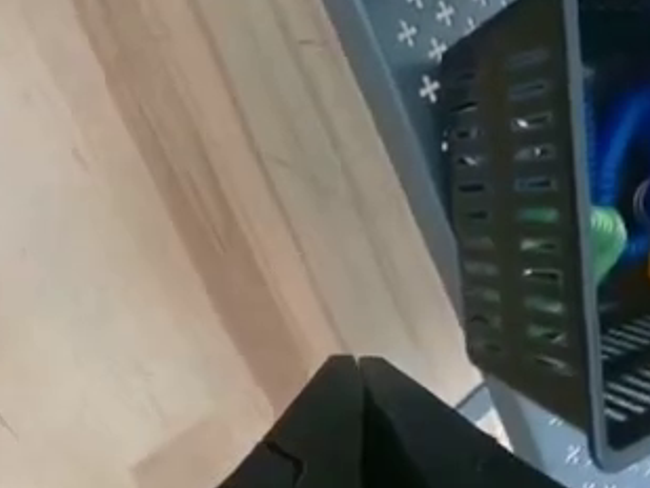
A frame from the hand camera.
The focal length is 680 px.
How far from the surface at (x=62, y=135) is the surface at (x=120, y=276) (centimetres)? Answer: 6.1 centimetres
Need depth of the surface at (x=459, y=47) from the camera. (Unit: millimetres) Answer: 178 millimetres
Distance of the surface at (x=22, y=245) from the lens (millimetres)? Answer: 258 millimetres
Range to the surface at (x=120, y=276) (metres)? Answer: 0.279 metres
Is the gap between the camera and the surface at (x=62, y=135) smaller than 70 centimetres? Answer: Yes
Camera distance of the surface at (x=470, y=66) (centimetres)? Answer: 17.5 centimetres
